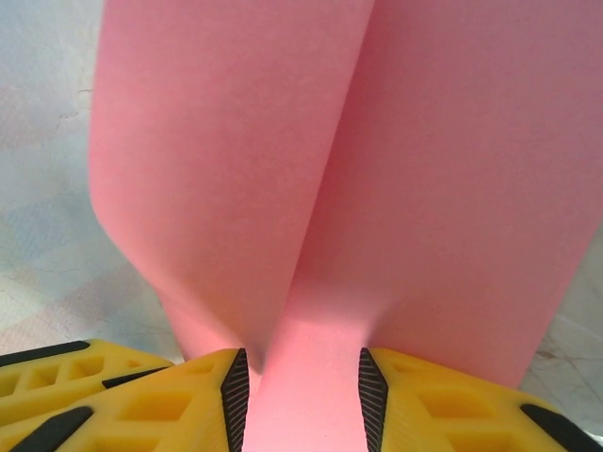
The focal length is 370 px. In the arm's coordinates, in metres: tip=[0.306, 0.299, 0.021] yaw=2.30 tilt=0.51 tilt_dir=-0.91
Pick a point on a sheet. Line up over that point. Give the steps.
Sheet: pixel (331, 141)
Where the gripper would land: (319, 344)
Offset right in the picture ≈ 0.003 m
Offset up in the picture ≈ 0.055 m
Picture right, in the arm's axes = (cos(yaw), sin(yaw)) = (cos(2.30), sin(2.30)) = (-0.666, 0.746)
Picture up, in the arm's axes = (-sin(yaw), cos(yaw)) = (-0.746, -0.666)
Move = offset right * picture right + offset up * picture up = 0.003 * (-0.666, 0.746) + 0.055 * (-0.746, -0.666) = (-0.043, -0.034) m
New position = tip + move = (0.306, 0.299) + (-0.043, -0.034) = (0.263, 0.265) m
Length of the move = sqrt((-0.043)^2 + (-0.034)^2) = 0.055 m
Lined up to begin with (within 0.02 m)? 0.055 >= 0.02, so no
